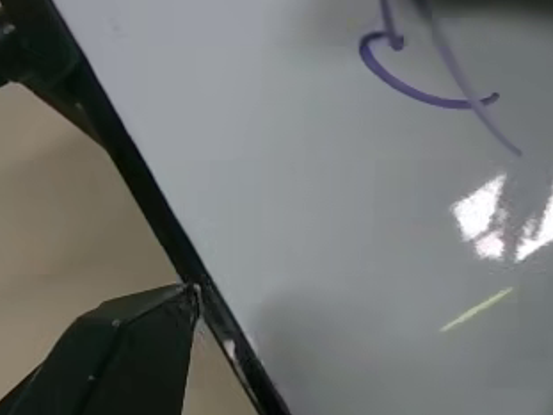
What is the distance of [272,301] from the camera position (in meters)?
0.12

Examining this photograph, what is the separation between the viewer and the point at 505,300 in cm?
12.1

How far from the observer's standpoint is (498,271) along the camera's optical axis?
12.2cm

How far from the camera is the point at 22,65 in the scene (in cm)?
14.7

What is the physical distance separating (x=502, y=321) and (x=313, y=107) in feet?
0.17

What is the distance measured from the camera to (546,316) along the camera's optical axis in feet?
0.39

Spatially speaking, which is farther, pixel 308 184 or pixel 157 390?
pixel 308 184

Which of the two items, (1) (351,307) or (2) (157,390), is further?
(1) (351,307)

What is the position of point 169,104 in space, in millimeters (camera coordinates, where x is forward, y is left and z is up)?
(140, 20, 20)

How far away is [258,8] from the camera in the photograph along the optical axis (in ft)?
0.47

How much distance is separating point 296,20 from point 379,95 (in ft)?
0.08

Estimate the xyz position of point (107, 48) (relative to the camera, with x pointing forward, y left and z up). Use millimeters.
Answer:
(146, 33, 31)

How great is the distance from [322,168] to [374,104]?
0.053 feet

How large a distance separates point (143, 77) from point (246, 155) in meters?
0.03

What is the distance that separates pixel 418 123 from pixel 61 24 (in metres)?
0.07

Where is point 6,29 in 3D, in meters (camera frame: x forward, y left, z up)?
(0.147, 0.052, 0.035)

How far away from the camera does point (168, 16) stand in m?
0.15

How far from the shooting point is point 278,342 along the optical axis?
0.12 meters

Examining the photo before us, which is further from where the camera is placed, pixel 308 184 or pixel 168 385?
pixel 308 184

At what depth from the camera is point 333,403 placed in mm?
118
